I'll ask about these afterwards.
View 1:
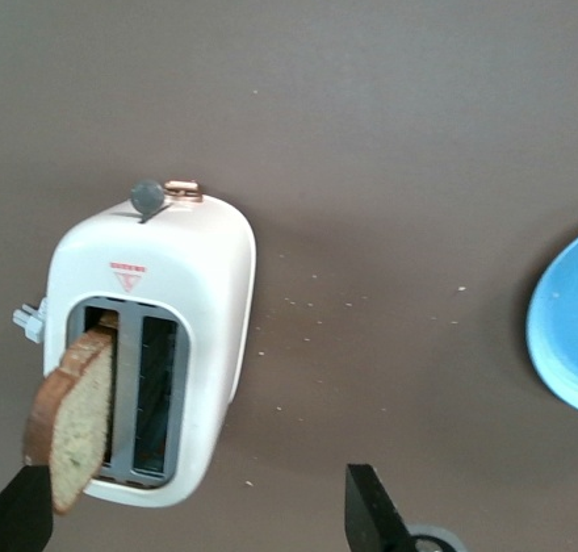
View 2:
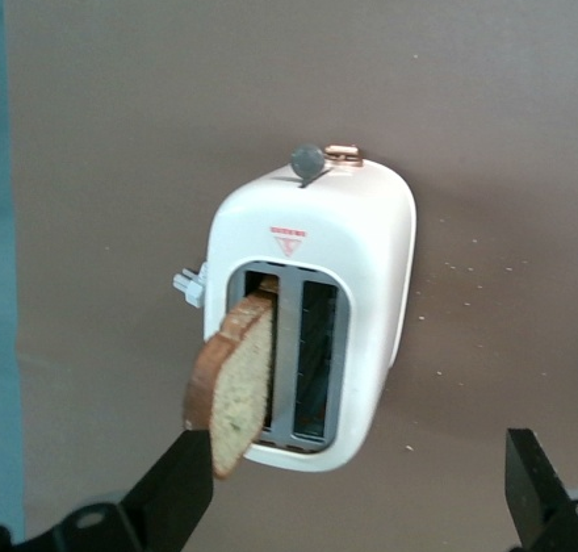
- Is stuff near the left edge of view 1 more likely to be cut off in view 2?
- no
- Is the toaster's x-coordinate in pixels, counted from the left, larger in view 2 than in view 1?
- yes
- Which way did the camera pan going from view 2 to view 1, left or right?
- right
